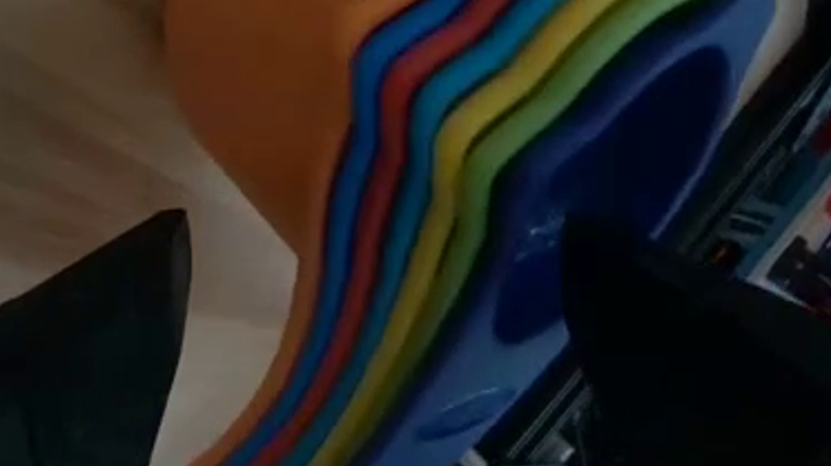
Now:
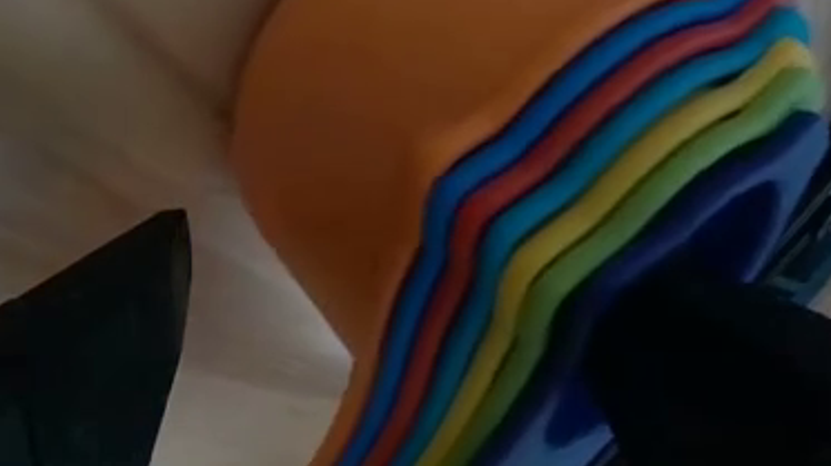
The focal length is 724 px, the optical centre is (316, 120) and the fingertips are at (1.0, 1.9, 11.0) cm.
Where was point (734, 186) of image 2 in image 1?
[676, 48]
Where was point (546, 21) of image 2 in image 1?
out of view
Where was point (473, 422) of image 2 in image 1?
[421, 310]
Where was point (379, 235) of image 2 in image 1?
[311, 121]
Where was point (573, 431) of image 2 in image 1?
[526, 326]
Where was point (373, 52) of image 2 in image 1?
out of view
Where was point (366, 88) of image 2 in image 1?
out of view
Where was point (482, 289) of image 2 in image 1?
[417, 163]
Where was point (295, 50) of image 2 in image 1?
out of view
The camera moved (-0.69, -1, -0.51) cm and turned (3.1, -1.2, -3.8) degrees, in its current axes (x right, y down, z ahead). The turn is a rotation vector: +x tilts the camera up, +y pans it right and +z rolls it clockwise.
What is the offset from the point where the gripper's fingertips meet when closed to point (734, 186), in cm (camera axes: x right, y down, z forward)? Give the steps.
In image 1: (676, 48)
Lens distortion: small
Without the rotation = (676, 48) rotated by (-3.1, 1.2, 3.8) degrees = (697, 111)
Parallax in y = 111 − 186 = -75 px
Pixels from centre = 111 − 120 = -9 px
Depth = (focal length × move down − pixels from centre × move ahead) ÷ parallax = (724 × (-1) − (-9) × (-0.51)) ÷ (-75) = (-724 − 4.59) ÷ (-75) = -728.59 ÷ (-75) = 9.7 cm
Right of the camera = (x − centre x) × depth ÷ focal length = (734 − 316) × 9.7 ÷ 724 = 5.6 cm
Down from the camera = (y − centre y) × depth ÷ focal length = (186 − 120) × 9.7 ÷ 724 = 0.9 cm
From the fingertips = (right, down, depth) − fingertips = (5.6, 0.9, 9.7) − (1.0, 1.9, 11.0) = (4.6, -1.0, -1.3) cm
Between the fingers? maybe
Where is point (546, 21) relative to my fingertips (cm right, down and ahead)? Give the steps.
In image 1: out of view, so can't triangulate
Depth ≈ 9.1 cm
Right of the camera = (x − centre x) × depth ÷ focal length = (546 − 316) × 9.1 ÷ 724 = 2.9 cm
Down from the camera = (y − centre y) × depth ÷ focal length = (21 − 120) × 9.1 ÷ 724 = -1.2 cm
From the fingertips = (right, down, depth) − fingertips = (2.9, -1.2, 9.1) − (1.0, 1.9, 11.0) = (1.9, -3.1, -1.9) cm
Between the fingers? no
